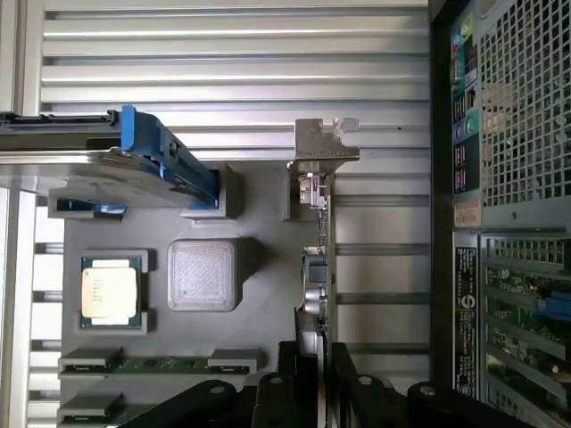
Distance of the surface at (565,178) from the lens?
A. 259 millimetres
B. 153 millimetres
B
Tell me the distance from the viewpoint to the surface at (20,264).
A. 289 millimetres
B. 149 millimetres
A
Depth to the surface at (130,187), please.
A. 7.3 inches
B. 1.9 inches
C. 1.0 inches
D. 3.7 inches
A
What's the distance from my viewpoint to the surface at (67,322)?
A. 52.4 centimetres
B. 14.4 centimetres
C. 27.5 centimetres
C
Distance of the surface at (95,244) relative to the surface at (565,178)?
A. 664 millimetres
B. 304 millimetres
B
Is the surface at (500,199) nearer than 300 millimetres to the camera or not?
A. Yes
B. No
A
